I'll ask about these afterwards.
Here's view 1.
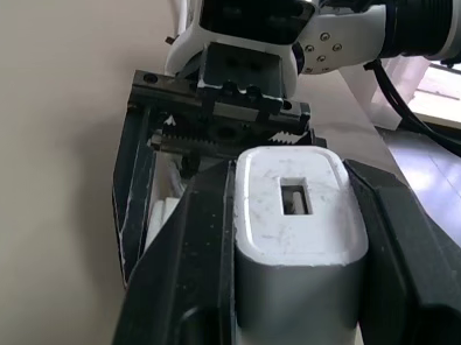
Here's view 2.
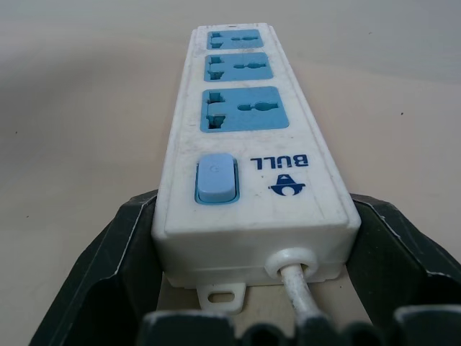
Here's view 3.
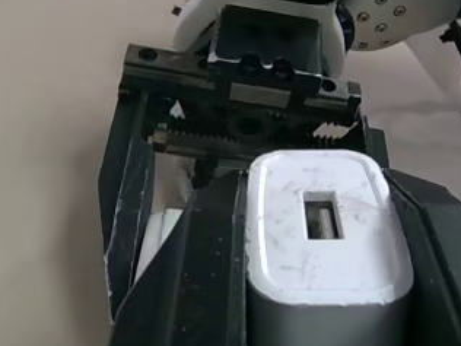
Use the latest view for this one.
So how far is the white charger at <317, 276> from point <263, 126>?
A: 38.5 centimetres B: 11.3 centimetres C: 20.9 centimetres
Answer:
B: 11.3 centimetres
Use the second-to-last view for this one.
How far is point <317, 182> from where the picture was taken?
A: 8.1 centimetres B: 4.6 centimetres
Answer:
A: 8.1 centimetres
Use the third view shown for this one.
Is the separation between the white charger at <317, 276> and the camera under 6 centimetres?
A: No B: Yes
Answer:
A: No
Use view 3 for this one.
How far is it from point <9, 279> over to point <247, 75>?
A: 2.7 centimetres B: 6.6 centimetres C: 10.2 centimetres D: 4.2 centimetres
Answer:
C: 10.2 centimetres
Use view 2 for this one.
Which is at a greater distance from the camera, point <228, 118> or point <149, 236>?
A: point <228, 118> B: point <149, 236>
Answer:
A: point <228, 118>
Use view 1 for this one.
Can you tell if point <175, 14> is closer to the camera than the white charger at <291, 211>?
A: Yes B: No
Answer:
B: No
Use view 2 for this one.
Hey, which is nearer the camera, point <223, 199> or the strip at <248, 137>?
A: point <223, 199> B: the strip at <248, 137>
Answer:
A: point <223, 199>
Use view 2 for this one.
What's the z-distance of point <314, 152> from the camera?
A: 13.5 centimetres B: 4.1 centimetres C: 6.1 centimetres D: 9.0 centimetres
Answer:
D: 9.0 centimetres
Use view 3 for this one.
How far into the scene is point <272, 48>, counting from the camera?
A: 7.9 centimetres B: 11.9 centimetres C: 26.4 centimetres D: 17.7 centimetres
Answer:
D: 17.7 centimetres
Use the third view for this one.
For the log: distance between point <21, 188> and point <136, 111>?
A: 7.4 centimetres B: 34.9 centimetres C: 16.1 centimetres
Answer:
A: 7.4 centimetres
